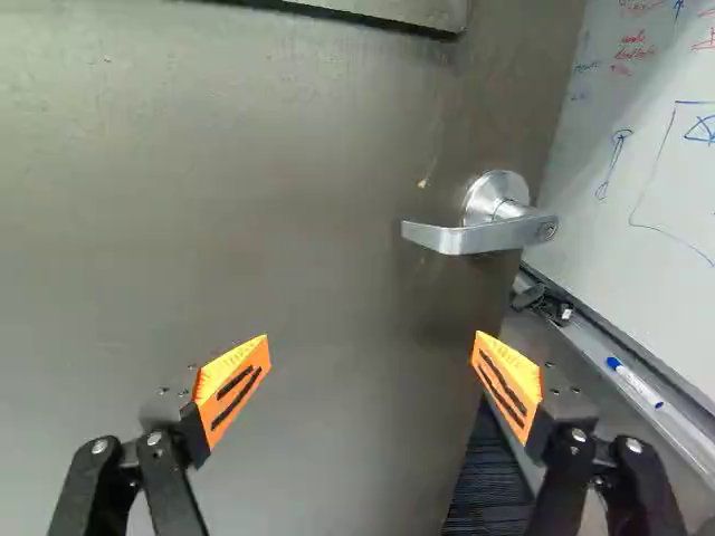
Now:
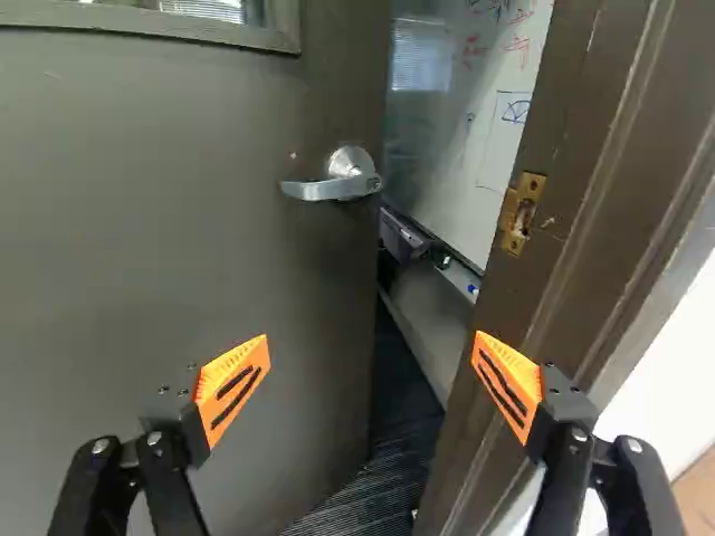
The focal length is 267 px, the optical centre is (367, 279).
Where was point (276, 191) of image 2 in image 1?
[393, 231]
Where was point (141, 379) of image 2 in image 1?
hidden
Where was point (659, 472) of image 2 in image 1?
on the gripper
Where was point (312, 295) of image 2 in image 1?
[412, 368]
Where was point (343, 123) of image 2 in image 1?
[497, 138]
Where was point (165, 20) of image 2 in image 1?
out of view
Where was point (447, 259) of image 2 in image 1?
[567, 313]
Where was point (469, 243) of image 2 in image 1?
[609, 299]
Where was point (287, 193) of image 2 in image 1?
[407, 237]
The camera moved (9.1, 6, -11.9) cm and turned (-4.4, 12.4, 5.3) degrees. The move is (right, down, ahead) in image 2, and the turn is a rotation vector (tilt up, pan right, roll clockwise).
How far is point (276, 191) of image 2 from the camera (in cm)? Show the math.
In image 1: (393, 231)
Lens distortion: small
Corrected for the turn = (393, 231) rotated by (4.4, -12.4, -5.3) degrees = (329, 210)
Parallax in x = 329 - 276 = 53 px
Pixels from centre = 329 - 367 = -38 px
Depth = (focal length * move right - pixels from centre * move ahead) / parallax = (267 * 9.1 - (-38) * (-11.9)) / 53 = (2429.7 - 452.2) / 53 = 1977.5 / 53 = 37.3 cm
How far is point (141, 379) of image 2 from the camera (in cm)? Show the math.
In image 1: hidden, so can't triangulate
Estimated depth ~ 37.5 cm
